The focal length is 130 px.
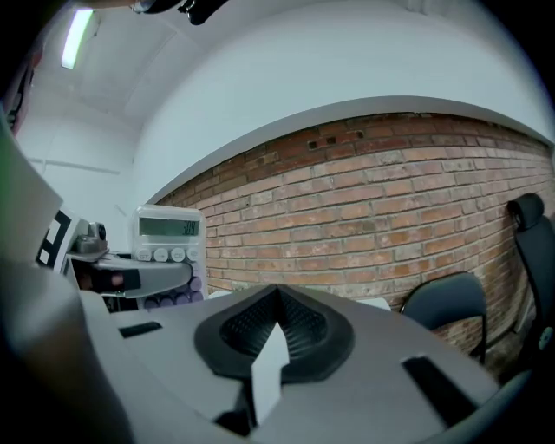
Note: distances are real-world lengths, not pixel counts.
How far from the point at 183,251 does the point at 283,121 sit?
0.475m

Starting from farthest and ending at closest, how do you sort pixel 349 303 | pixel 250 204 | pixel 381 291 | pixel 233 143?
pixel 250 204, pixel 233 143, pixel 381 291, pixel 349 303

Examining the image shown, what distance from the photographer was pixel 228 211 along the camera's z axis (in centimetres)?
62.9

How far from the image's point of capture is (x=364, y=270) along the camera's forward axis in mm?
394

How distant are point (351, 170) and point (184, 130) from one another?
37.53 inches

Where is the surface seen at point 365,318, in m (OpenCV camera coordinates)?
(0.045, 0.051, 0.051)

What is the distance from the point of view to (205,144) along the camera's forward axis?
1.698ft

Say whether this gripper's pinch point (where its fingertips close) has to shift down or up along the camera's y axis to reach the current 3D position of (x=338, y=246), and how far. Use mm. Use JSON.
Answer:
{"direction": "down", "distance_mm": 41}

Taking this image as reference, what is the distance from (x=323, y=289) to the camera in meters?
0.447

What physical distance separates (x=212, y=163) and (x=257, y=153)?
233mm

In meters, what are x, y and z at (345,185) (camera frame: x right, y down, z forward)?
(0.241, -0.125, 0.428)

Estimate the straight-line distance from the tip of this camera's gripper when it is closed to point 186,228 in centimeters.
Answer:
12.1

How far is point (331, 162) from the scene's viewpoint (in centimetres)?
44.8

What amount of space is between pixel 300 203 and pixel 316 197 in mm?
66

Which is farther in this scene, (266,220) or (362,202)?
(266,220)

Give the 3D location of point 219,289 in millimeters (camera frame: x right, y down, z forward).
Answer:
(-327, 390, 655)

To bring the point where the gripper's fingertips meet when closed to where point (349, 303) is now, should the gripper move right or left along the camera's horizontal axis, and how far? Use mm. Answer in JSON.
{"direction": "right", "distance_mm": 52}

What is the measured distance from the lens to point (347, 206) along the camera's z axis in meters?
0.426

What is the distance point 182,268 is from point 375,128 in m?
0.684

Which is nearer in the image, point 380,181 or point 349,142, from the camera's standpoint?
point 380,181

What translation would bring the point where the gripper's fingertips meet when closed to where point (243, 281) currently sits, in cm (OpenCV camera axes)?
(-16.0, 24.3, 48.2)

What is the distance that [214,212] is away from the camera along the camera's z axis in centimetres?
67.0

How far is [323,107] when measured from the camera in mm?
331

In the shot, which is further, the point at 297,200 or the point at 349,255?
the point at 297,200

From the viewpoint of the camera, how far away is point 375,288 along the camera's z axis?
37.2cm

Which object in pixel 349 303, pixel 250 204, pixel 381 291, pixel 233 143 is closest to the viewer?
pixel 349 303

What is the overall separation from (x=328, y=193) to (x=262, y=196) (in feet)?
0.886
